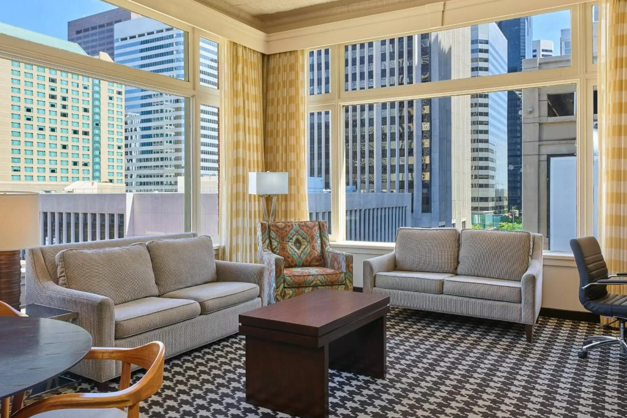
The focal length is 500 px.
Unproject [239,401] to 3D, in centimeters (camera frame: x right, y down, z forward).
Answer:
(-45, 117, 306)

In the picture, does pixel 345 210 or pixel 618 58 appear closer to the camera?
pixel 618 58

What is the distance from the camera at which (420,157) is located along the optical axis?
6063mm

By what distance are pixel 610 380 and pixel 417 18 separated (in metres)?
4.00

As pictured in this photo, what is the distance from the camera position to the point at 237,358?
3.87m

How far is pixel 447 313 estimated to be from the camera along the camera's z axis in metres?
4.81

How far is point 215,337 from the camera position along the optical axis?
412 cm

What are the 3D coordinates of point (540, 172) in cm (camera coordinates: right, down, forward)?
(237, -38, 531)

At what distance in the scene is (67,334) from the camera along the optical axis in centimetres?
189

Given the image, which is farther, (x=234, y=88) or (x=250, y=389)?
(x=234, y=88)

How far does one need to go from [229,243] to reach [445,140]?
2805mm

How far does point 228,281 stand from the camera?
473cm

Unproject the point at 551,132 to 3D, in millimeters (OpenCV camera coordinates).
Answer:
(2464, -794, 5247)

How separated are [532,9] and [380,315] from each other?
141 inches

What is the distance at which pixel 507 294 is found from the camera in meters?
4.35

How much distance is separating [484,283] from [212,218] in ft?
10.4

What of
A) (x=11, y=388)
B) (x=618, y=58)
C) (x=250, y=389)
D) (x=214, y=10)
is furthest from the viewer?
(x=214, y=10)

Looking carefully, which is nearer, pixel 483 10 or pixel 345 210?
pixel 483 10

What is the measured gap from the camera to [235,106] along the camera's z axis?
6.04 meters

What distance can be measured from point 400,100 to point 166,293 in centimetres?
357

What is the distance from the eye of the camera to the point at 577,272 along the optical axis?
16.2 feet

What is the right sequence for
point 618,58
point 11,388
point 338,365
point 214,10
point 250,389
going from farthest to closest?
point 214,10 → point 618,58 → point 338,365 → point 250,389 → point 11,388

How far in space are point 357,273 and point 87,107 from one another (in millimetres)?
3532
